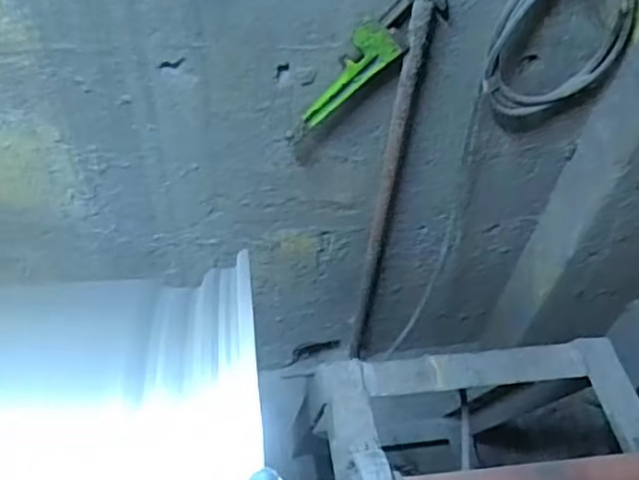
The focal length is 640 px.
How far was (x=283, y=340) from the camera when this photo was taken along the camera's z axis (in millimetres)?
1248

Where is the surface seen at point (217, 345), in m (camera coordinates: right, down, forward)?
(-0.073, 0.076, 0.460)

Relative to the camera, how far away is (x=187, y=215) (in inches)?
39.05

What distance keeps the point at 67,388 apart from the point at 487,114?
666 millimetres

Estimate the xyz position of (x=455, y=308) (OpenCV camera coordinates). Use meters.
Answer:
(0.265, 0.134, 1.247)

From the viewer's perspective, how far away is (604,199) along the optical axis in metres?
0.898

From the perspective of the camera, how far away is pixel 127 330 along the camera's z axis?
1.577 ft

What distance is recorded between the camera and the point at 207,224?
3.317 feet

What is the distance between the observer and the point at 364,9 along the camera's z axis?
0.754 m

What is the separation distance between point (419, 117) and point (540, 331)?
0.447 m

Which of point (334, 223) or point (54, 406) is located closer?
point (54, 406)

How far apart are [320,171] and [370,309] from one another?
0.361m

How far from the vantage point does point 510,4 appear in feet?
2.422

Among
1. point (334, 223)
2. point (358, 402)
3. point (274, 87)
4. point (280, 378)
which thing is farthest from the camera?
point (280, 378)

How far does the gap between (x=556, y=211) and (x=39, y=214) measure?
79.4cm

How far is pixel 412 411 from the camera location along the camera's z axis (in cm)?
125.0

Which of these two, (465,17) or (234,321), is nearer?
(234,321)

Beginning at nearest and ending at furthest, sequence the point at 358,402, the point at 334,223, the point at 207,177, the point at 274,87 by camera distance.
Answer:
the point at 358,402
the point at 274,87
the point at 207,177
the point at 334,223

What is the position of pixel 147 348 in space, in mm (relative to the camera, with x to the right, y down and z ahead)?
(-126, 79, 470)

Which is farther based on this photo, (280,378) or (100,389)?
(280,378)

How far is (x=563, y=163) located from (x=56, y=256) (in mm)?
791

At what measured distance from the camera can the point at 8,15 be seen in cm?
70.5

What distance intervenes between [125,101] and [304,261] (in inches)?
16.51
